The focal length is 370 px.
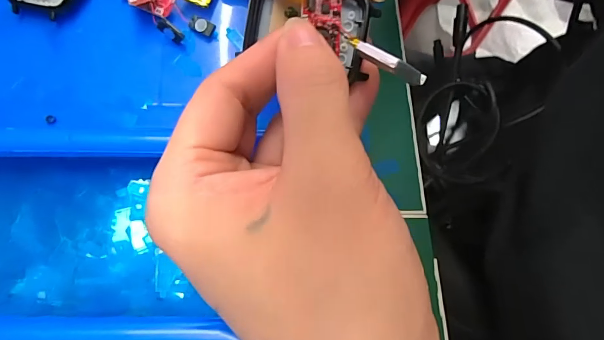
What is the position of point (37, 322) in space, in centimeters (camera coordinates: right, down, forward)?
(-11.0, 6.3, 15.4)

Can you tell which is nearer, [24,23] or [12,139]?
[12,139]

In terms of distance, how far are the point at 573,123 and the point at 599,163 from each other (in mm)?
30

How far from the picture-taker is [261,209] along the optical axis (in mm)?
100

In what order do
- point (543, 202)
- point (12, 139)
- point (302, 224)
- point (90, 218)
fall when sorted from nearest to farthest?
point (302, 224) < point (12, 139) < point (90, 218) < point (543, 202)

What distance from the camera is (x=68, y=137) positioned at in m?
0.17

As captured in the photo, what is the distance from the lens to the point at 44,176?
0.19m

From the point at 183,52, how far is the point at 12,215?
0.12 m

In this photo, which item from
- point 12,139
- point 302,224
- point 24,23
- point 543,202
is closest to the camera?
point 302,224

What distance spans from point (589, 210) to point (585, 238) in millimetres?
17

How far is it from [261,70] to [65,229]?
13.8 centimetres

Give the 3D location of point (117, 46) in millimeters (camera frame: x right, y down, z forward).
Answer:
(-109, -73, 213)

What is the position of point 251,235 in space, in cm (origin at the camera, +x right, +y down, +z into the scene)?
(-1.3, 1.7, 9.5)

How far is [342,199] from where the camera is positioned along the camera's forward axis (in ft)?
0.30

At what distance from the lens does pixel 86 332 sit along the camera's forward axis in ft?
0.51

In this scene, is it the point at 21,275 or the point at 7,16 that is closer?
the point at 21,275

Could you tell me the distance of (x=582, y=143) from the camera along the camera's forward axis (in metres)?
0.24

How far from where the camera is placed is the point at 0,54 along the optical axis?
205 millimetres

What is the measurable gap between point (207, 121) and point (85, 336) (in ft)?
0.36

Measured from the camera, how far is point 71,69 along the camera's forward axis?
206 millimetres

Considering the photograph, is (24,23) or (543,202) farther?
(543,202)

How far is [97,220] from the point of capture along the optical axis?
0.617 feet

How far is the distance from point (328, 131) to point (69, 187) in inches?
6.37
